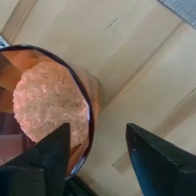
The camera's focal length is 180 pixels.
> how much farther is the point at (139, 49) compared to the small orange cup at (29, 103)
6.8 cm
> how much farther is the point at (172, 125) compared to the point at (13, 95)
7.0 cm
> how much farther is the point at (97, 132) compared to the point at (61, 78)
9.5 cm
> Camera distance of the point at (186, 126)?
19.4 cm
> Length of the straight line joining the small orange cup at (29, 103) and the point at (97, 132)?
10.9 cm
